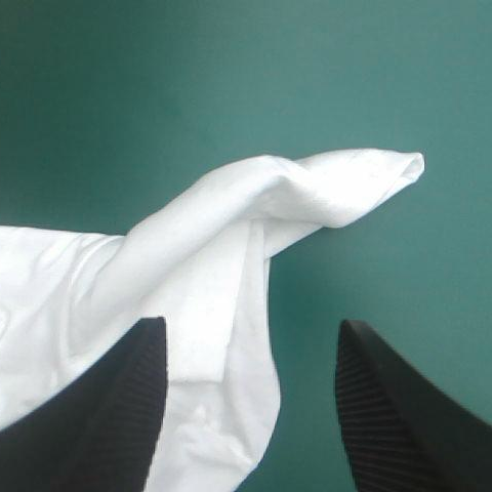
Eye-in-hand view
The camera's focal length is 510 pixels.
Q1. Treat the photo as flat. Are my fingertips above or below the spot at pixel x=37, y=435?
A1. The fingertips appear above the spot at pixel x=37, y=435 in the photo.

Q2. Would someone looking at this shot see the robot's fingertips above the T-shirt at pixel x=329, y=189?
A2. No.

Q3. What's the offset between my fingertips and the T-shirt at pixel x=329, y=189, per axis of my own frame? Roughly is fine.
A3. 4 centimeters right, 1 centimeter up and 11 centimeters forward, gripper frame.

